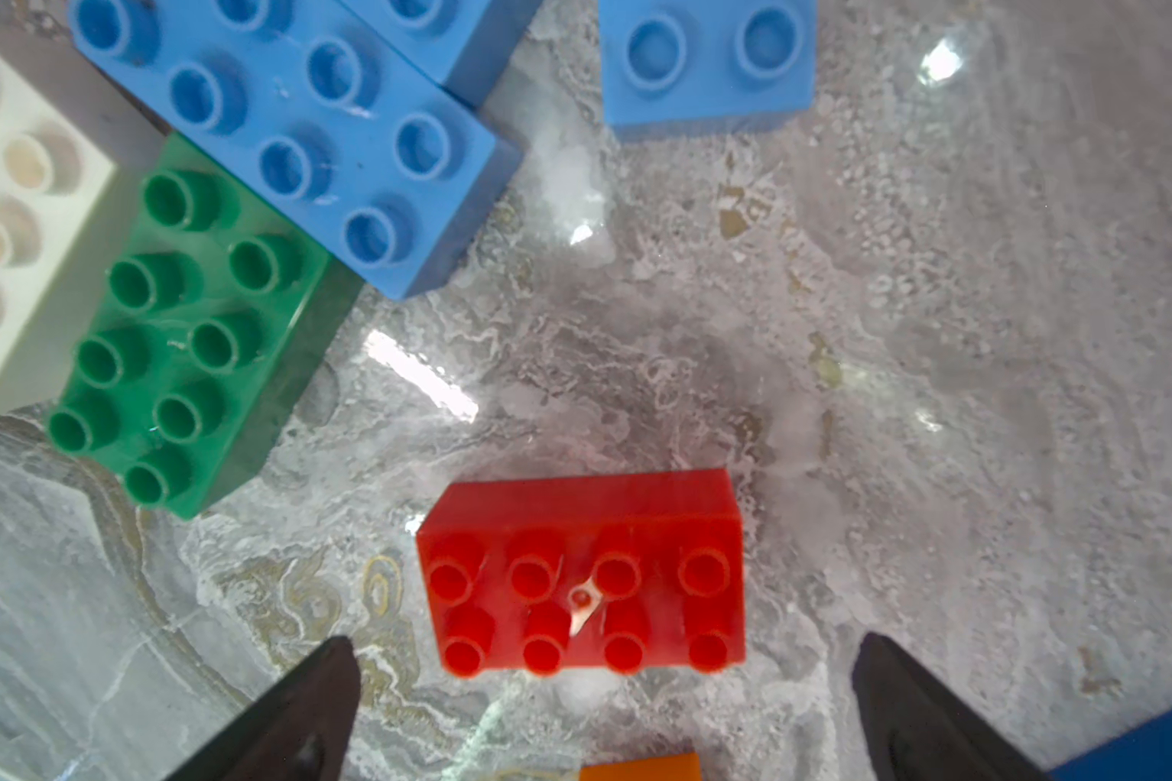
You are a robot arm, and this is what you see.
How long is the red block seen at column 608, row 559 at its longest point in millimetres? Leave out the unit. -> 60
depth of the small green brick seen at column 226, row 304
Answer in millimetres. Leave out the unit. -> 93
